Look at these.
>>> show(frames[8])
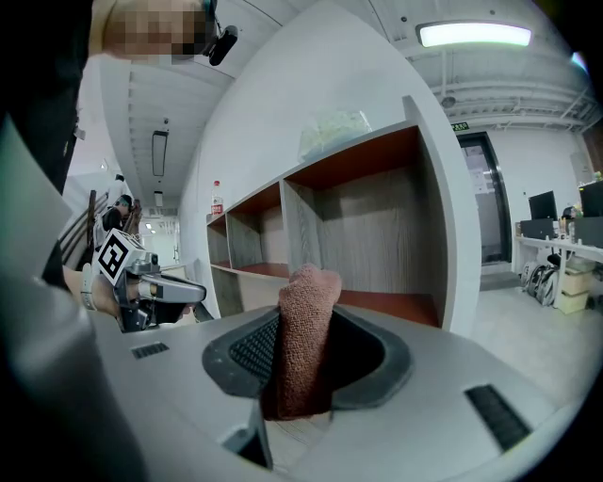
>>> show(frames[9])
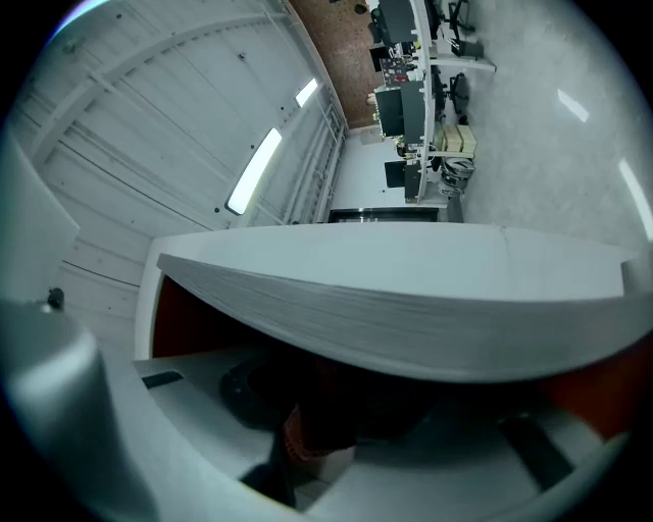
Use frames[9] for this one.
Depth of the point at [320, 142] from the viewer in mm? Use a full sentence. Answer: The estimated depth of the point at [320, 142] from the camera is 3117 mm.
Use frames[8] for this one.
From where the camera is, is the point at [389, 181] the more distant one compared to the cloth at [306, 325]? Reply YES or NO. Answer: YES
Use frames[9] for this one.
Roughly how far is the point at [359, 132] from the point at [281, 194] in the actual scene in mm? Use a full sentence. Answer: In the real scene, the point at [359, 132] and the point at [281, 194] are separated by 3592 mm, point to point.
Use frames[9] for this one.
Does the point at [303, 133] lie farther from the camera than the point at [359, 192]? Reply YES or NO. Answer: NO
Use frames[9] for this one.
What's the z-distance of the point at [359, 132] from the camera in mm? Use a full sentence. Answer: The image puts the point at [359, 132] at a depth of 3876 mm.
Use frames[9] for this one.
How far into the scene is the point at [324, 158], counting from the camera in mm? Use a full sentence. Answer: By my estimate, the point at [324, 158] is 3462 mm from the camera.
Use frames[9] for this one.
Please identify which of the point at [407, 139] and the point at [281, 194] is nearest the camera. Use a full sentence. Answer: Looking at the point at [407, 139] and the point at [281, 194], the camera sits closer to the point at [407, 139].
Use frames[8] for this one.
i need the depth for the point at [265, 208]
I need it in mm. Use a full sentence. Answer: The point at [265, 208] has a depth from the camera of 508 mm.
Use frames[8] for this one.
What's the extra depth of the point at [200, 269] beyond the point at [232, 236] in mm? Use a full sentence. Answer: Taking the point at [232, 236] as the reference, the point at [200, 269] is farther away by 855 mm.
